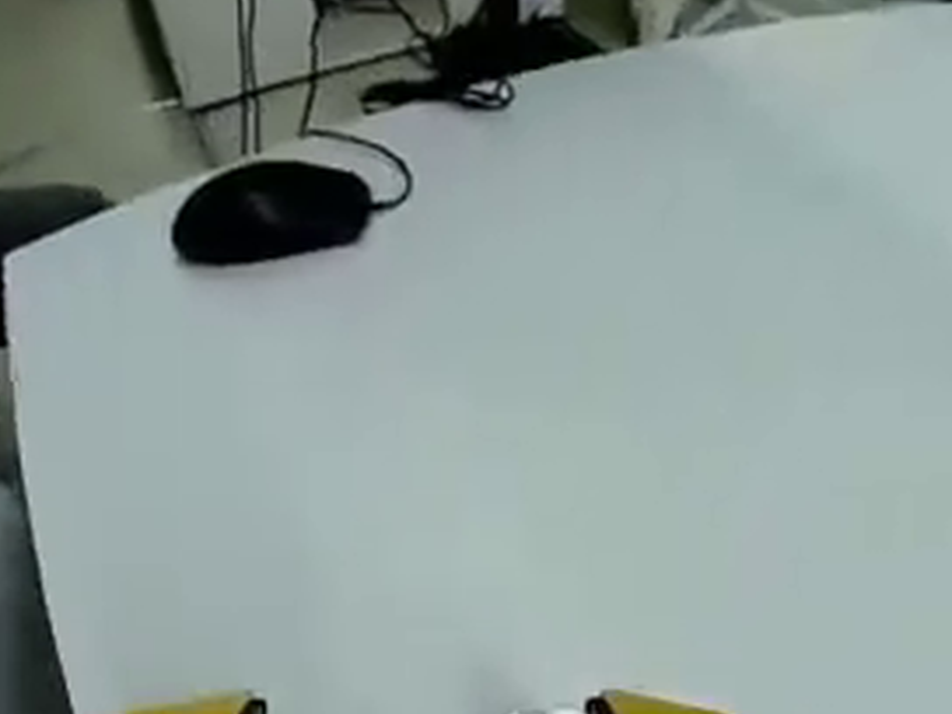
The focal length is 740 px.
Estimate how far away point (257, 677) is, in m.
0.26
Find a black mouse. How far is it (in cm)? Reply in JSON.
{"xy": [267, 208], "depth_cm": 38.9}
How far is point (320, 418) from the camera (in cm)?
33.0
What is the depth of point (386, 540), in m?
0.29
